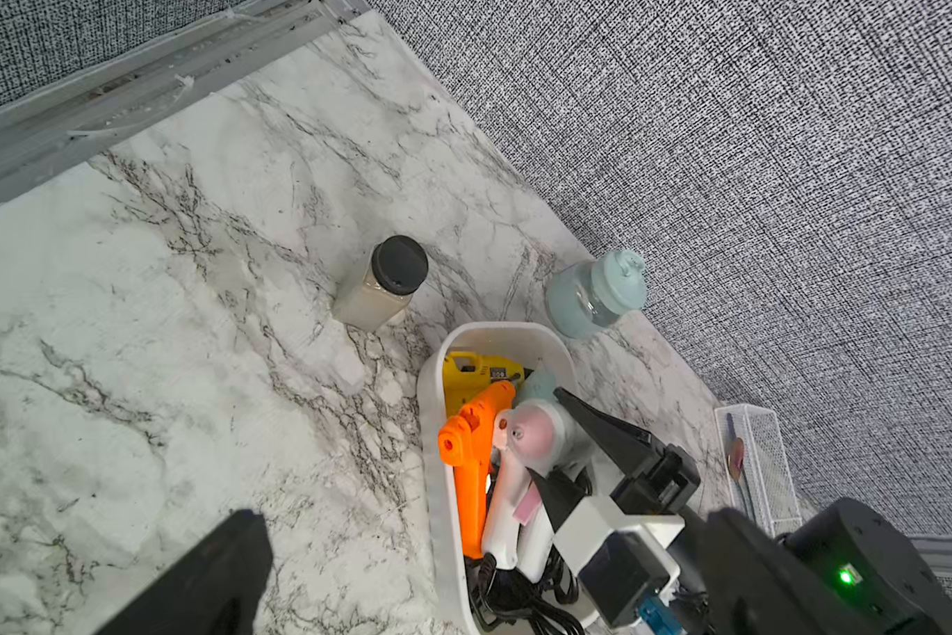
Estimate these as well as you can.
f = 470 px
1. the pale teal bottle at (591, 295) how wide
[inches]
About 3.0 inches.
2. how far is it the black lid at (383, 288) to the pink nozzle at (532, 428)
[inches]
About 5.7 inches.
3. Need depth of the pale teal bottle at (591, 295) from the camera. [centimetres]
About 51.6 centimetres.
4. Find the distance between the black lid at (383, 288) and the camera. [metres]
About 0.356 metres.
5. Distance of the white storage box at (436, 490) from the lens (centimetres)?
About 37.9 centimetres.
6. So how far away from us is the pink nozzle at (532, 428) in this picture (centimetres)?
About 32.8 centimetres.
